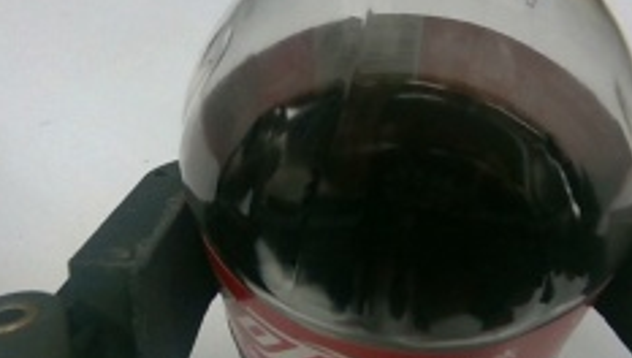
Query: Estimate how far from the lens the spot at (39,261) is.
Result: 18.3 cm
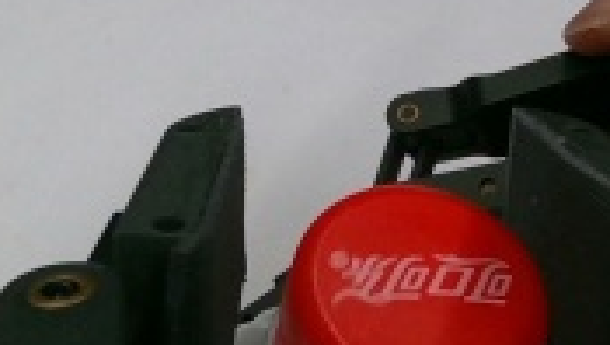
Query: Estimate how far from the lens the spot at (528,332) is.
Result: 8.4 cm
